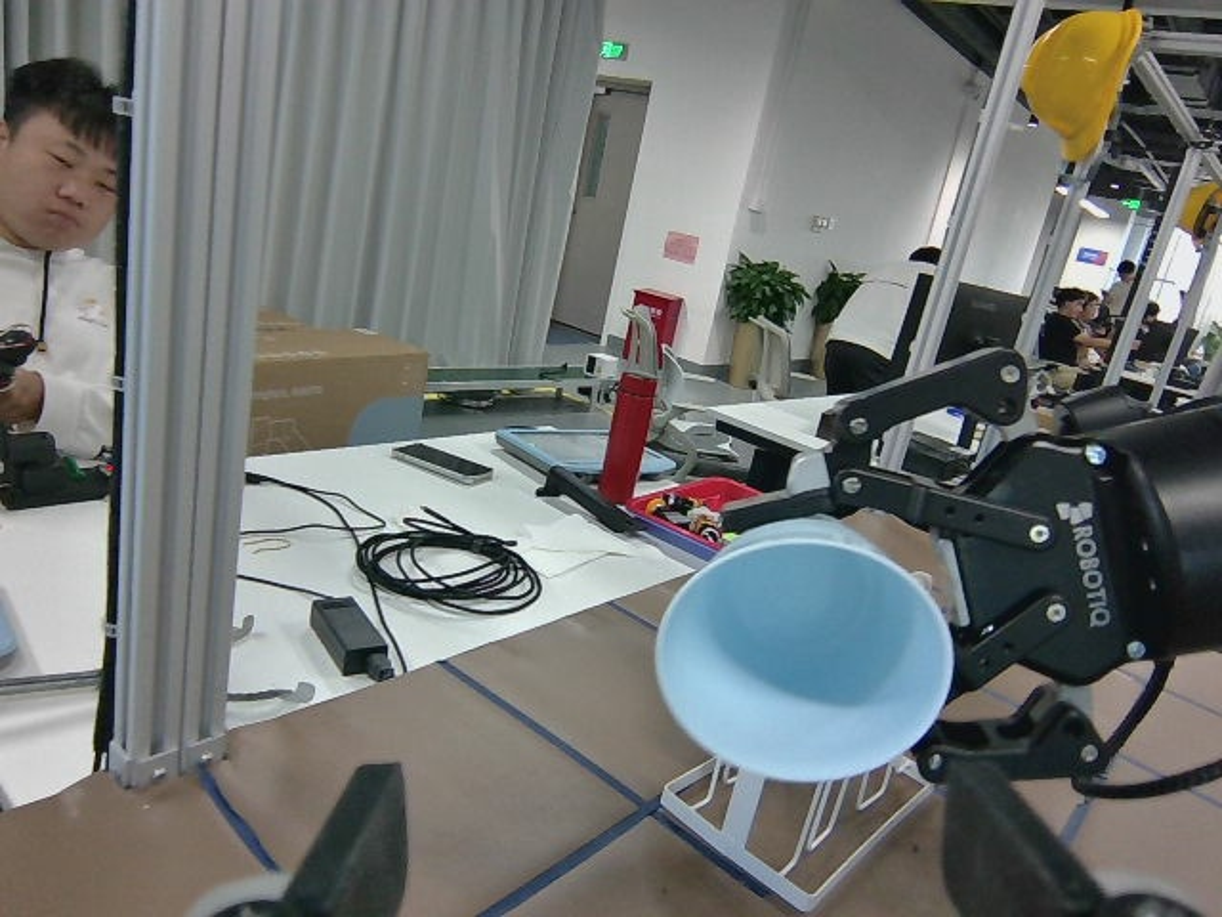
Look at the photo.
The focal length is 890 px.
The real-world width of the light-blue cup is close to 7.6 centimetres.
